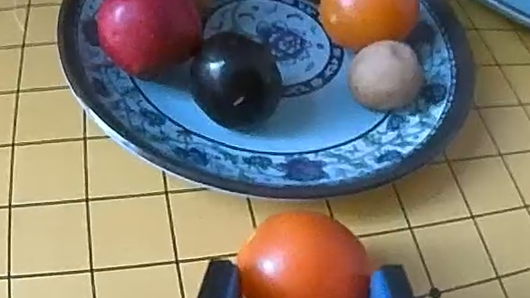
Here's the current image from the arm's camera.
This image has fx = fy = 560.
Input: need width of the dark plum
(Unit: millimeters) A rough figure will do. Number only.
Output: 28
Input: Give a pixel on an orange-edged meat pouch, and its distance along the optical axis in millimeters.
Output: orange-edged meat pouch not found
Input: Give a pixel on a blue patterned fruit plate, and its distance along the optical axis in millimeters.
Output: (270, 152), 168 mm
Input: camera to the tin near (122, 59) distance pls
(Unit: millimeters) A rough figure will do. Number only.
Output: no tin in view
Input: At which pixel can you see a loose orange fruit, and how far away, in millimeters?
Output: (306, 274), 118 mm
